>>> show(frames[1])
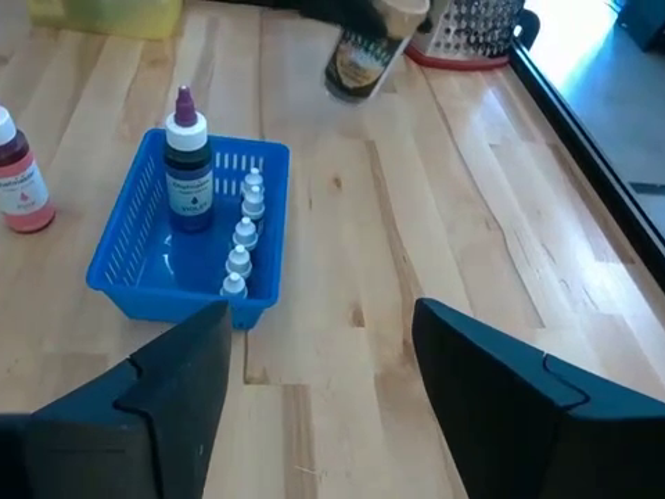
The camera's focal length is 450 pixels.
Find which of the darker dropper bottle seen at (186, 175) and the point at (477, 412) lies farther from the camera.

the darker dropper bottle seen at (186, 175)

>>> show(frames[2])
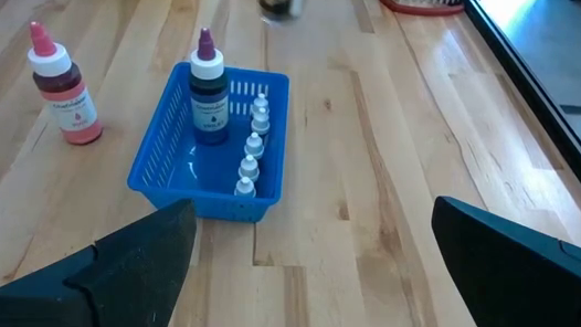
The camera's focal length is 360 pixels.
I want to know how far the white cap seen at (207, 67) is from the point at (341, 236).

7.3 inches

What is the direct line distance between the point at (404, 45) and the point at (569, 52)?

96.3 inches

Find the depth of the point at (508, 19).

97.3 inches

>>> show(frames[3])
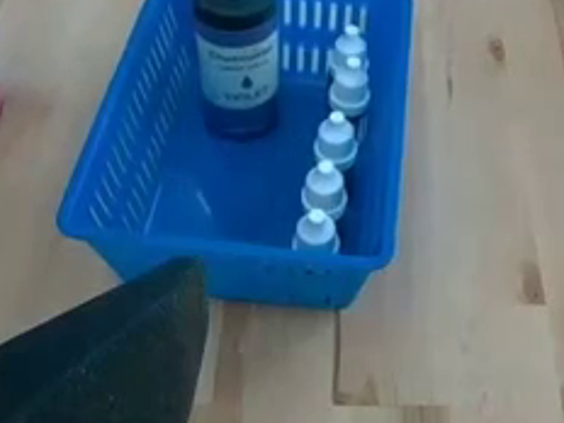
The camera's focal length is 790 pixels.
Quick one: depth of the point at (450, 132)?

14.9 inches

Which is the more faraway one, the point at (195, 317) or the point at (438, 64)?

the point at (438, 64)

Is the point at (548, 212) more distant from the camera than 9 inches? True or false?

true

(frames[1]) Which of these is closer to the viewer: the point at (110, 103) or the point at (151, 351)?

the point at (151, 351)

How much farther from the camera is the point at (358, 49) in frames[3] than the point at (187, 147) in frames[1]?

2.1 inches

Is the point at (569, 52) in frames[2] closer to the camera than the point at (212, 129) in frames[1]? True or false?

false

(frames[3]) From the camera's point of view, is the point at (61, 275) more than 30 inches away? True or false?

false

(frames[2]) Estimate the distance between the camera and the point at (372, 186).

14.2 inches

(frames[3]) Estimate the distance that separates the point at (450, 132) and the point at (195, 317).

11.5 inches

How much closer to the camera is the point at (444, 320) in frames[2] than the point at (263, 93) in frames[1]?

8.6 inches

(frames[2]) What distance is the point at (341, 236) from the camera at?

12.6 inches

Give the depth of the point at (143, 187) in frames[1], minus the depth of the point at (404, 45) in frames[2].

-8.1 inches

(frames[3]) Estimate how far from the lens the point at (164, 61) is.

14.0 inches

